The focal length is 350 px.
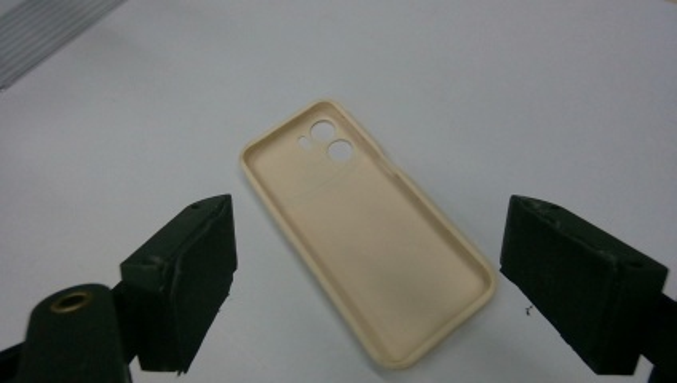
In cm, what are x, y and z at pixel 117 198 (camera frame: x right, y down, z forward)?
(-15.4, 0.6, 24.0)

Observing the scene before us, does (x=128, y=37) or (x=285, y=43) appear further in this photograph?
(x=128, y=37)

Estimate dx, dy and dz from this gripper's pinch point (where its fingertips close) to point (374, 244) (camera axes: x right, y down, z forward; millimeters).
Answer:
(13, 26, 95)

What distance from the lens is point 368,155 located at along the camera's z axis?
0.235m

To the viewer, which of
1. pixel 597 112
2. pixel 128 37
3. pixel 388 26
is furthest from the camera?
pixel 128 37

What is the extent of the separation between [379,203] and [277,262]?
0.073 meters

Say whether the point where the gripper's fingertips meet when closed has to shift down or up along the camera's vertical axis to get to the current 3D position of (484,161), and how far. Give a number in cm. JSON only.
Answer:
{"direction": "up", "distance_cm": 2.5}

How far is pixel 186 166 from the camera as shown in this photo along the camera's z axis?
0.246m

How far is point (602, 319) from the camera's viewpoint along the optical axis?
2.60 inches

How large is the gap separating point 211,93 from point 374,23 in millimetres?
146

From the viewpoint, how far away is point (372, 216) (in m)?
0.216

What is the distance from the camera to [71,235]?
0.759 ft

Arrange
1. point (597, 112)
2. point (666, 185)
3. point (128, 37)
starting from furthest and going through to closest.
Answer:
1. point (128, 37)
2. point (597, 112)
3. point (666, 185)

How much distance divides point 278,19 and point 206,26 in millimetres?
66

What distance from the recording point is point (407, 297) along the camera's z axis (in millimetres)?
192

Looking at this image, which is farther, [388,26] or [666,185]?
[388,26]

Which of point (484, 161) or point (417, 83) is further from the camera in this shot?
point (417, 83)

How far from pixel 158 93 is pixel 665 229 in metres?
0.356

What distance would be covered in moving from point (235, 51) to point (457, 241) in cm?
23.2

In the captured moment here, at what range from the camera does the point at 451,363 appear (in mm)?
178

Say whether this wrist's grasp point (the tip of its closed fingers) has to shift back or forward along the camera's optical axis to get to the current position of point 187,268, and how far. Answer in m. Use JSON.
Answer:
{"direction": "back", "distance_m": 0.043}

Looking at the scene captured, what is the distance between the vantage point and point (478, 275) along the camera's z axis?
0.192 meters

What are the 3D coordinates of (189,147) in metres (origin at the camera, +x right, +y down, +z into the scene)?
(-0.109, -0.032, 0.253)

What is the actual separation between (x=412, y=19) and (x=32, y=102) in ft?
1.064

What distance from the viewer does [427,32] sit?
278 millimetres

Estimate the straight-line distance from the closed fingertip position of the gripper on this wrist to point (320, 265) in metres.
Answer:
0.103

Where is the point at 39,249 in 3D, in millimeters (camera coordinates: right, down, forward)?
(-199, 39, 229)
